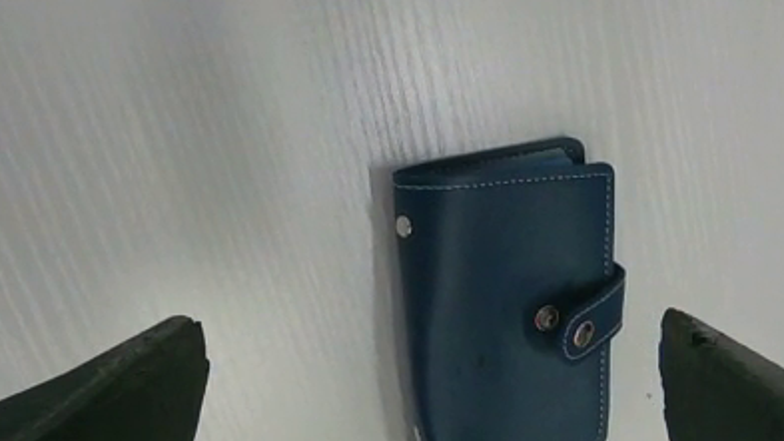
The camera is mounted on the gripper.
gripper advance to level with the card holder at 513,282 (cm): 6.9
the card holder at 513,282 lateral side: right
